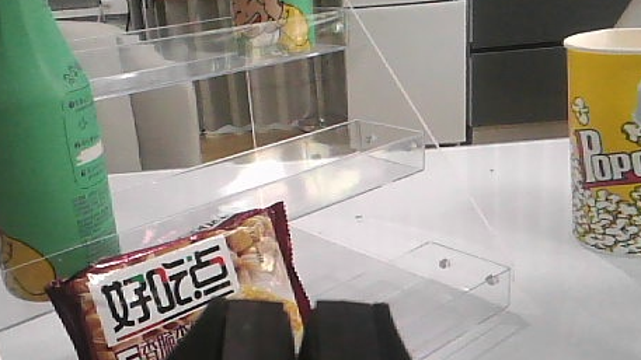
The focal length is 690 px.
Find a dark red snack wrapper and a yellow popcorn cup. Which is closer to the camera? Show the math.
Dark red snack wrapper: at (125, 310), depth ≈ 34.1 cm
Yellow popcorn cup: at (622, 163), depth ≈ 55.9 cm
Comparison: 34.1 < 55.9
Answer: dark red snack wrapper
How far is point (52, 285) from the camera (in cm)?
34.2
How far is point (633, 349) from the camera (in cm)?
46.0
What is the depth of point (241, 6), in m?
0.527
